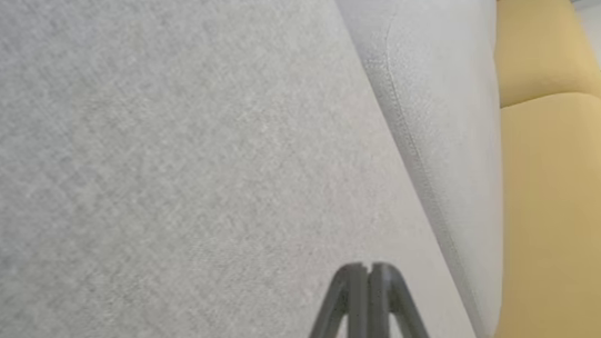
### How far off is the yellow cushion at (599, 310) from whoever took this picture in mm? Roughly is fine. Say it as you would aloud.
eight hundred seventy millimetres

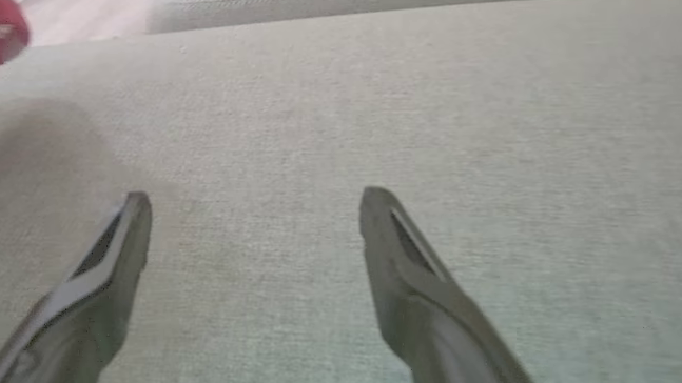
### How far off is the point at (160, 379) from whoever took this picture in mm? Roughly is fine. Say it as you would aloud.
one hundred sixty millimetres

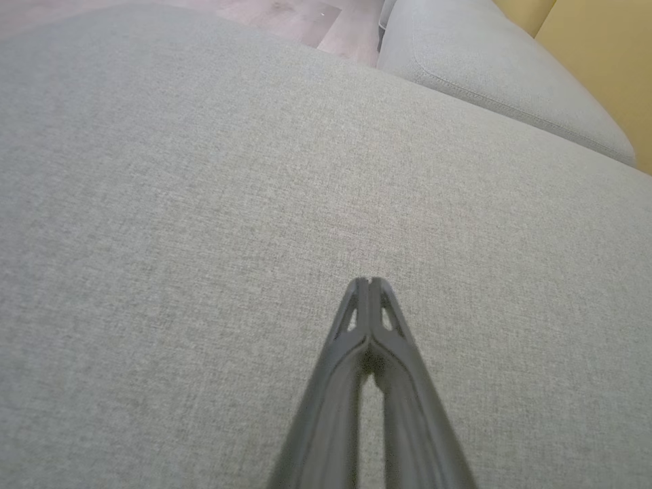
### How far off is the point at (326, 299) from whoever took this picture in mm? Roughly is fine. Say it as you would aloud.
one hundred sixty-eight millimetres

